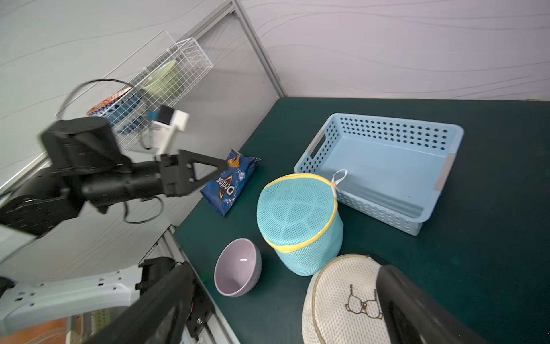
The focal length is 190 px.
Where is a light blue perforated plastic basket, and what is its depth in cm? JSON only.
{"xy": [396, 155], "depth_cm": 49.5}
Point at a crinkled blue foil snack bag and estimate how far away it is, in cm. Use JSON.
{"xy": [222, 190], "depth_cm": 68.8}
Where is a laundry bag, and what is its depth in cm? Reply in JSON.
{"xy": [300, 226], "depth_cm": 34.1}
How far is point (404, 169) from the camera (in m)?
0.462
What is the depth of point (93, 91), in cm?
54.4
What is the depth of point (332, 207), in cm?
35.2
